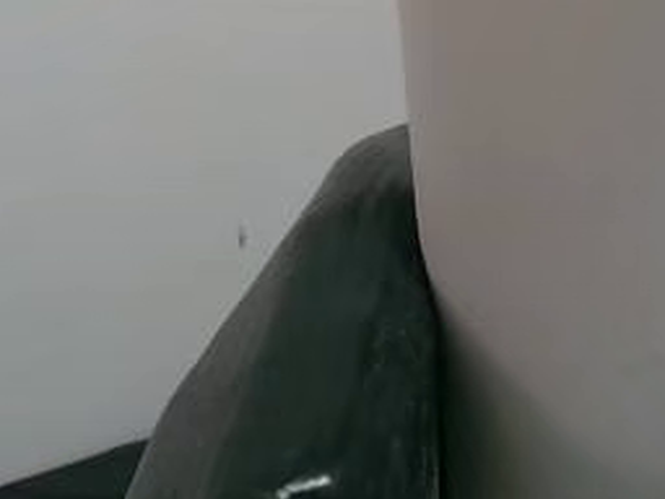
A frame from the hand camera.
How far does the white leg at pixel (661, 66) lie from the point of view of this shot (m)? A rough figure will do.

0.05

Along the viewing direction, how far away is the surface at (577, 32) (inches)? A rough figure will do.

2

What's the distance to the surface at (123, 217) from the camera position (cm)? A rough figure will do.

49

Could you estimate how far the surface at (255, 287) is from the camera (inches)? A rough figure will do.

3

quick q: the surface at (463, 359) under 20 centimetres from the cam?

Yes

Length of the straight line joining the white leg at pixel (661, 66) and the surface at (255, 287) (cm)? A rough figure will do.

3

